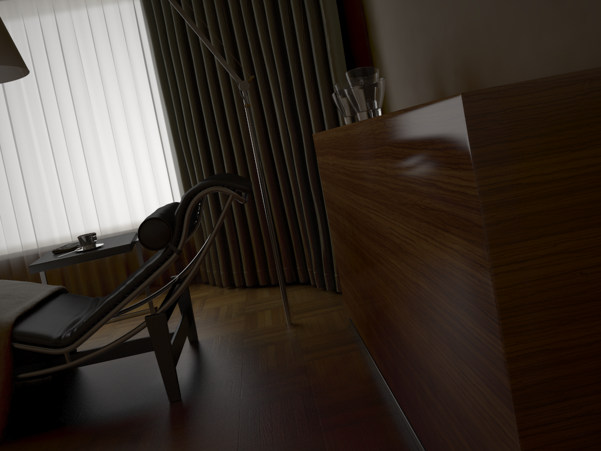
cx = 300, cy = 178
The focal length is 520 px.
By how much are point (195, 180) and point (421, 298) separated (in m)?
2.72

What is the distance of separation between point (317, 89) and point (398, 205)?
1.83 meters

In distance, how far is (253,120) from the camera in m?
3.16

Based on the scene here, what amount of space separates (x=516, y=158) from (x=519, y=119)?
0.17 ft

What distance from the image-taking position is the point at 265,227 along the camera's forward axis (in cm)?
326

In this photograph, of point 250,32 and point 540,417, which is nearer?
point 540,417

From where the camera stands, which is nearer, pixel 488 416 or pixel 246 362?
pixel 488 416

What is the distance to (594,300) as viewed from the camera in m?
0.69

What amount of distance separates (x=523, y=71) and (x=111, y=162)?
308 cm

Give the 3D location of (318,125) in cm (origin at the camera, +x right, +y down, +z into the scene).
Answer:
(10, -29, 280)

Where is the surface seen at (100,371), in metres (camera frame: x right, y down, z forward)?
(-0.93, 0.90, 2.42)

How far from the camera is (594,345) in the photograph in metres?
0.69

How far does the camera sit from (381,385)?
1.79 m

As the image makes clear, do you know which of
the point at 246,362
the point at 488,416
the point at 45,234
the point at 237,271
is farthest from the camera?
the point at 45,234

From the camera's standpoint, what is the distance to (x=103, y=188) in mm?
3697

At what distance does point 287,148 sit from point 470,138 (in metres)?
2.40

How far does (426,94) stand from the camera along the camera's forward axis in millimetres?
2047

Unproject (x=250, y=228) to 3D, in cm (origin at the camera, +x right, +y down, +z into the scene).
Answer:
(-32, 31, 329)

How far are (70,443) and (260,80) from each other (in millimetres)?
2046

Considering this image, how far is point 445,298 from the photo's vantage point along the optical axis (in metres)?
0.88

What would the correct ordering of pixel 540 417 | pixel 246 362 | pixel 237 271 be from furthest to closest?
pixel 237 271 > pixel 246 362 > pixel 540 417

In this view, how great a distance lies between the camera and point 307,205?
2984 mm

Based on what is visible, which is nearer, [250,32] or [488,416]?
[488,416]
